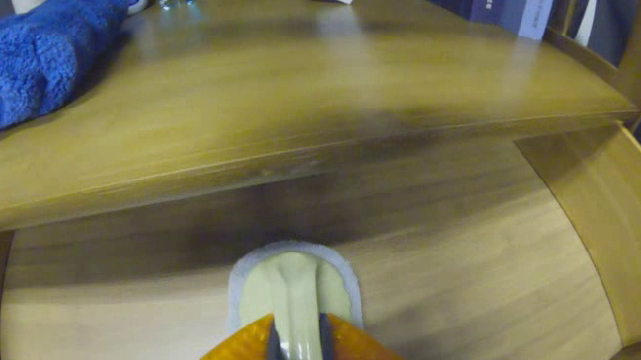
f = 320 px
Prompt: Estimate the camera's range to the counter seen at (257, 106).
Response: The counter seen at (257, 106) is at a depth of 117 mm.

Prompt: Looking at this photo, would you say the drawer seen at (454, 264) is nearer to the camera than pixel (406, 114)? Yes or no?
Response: No

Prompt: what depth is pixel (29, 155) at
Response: From the viewpoint of this photo, pixel (29, 155) is 100 mm away.

